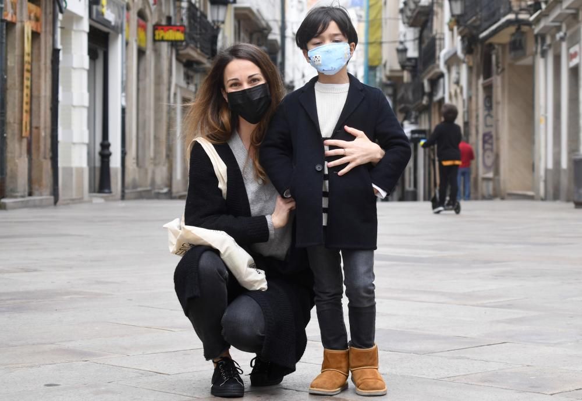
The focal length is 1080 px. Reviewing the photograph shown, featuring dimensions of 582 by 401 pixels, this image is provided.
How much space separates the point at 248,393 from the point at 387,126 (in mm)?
1096

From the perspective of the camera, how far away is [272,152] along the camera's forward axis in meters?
3.90

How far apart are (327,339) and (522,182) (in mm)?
25913

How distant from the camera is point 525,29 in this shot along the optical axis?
27594 millimetres

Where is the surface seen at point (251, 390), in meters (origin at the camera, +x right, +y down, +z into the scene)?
(-0.15, 0.70, 3.95)

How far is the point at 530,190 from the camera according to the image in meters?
28.9

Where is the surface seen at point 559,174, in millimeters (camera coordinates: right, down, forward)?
(6050, -590, 24297)

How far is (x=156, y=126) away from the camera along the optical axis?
1137 inches

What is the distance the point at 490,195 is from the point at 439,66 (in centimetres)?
1092

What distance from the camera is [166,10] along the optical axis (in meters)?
30.1

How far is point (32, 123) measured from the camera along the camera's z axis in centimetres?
1856

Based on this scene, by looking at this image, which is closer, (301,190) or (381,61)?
(301,190)

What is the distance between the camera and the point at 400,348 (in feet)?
15.7

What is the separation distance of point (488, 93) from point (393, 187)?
96.8ft

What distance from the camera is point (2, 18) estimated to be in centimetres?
1652

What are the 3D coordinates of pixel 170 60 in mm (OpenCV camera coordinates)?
(-3380, -3909, 30188)

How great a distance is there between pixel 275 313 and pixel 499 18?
2527 cm

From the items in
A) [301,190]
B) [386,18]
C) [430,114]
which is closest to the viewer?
[301,190]

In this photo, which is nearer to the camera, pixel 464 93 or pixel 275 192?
pixel 275 192

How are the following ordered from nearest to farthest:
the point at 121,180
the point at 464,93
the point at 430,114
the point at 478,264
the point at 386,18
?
the point at 478,264, the point at 121,180, the point at 464,93, the point at 430,114, the point at 386,18

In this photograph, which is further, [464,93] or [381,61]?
[381,61]

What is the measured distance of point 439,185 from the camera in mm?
17844

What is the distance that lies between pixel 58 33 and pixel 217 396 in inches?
646
